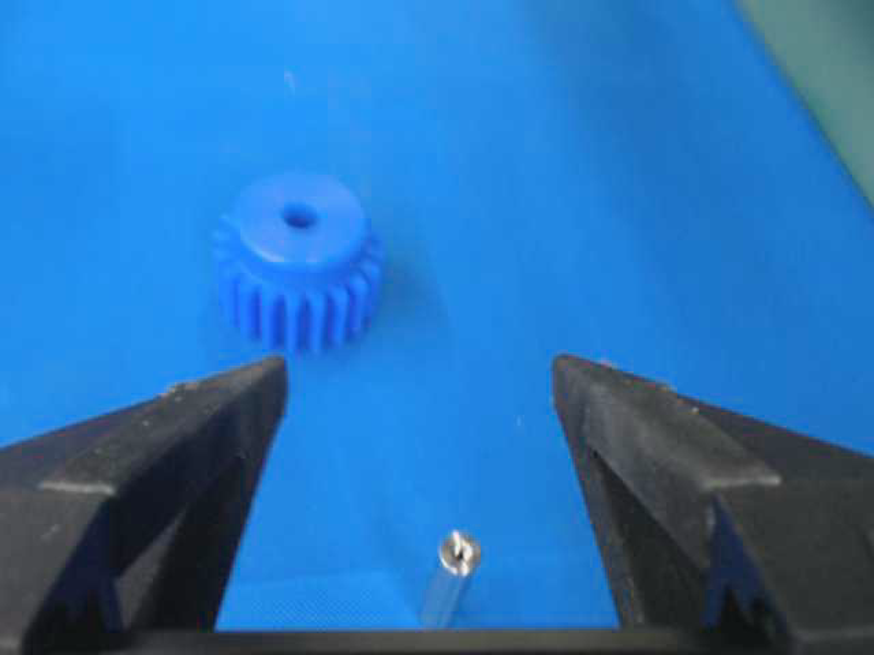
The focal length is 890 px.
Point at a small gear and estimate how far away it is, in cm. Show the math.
Location: (295, 249)
Edge pixels: (297, 173), (297, 351)
Span in the image = 351 - 173 = 178 px
True span ≈ 6.7 cm
Depth = focal length * true span / span in the image = 890 * 6.7 / 178 = 33.5 cm
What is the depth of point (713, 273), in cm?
39.4
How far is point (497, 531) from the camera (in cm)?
29.8
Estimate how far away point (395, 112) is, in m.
0.447
